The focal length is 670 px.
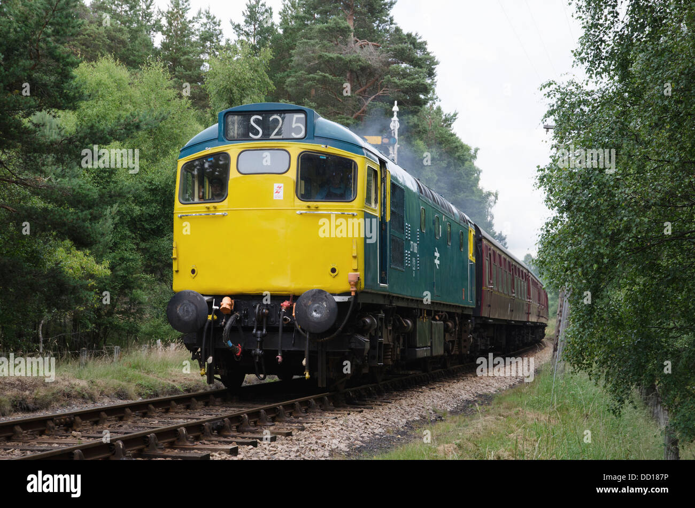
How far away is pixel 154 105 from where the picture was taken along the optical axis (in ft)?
109

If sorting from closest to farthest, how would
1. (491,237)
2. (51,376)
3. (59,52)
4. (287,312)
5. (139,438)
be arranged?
(139,438), (287,312), (51,376), (59,52), (491,237)

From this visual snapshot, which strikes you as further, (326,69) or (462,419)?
(326,69)

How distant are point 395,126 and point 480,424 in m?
18.7

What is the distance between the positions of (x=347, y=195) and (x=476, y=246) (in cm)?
1001

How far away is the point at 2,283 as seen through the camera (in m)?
14.1

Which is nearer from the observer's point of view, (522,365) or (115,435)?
(115,435)

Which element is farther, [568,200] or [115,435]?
[568,200]

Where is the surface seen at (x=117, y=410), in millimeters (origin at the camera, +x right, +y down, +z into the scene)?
(-3008, 2047, 8797)

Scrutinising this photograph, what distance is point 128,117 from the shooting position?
14898 mm

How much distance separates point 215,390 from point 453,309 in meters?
6.31

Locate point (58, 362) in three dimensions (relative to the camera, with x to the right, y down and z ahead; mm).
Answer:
(-6331, 2373, 14719)

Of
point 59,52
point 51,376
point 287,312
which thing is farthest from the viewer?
point 59,52

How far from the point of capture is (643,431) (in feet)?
40.0

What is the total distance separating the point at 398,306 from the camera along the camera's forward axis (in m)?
11.7

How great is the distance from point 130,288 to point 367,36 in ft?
60.3

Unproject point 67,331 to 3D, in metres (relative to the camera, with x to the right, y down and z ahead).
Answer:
(-9.81, 2.72, 23.59)

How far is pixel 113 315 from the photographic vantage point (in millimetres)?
25250

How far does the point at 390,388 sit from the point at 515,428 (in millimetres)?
4070

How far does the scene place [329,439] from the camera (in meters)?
7.91

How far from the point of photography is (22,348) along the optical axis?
1948cm

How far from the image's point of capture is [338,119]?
109 ft

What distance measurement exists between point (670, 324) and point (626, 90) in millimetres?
4432
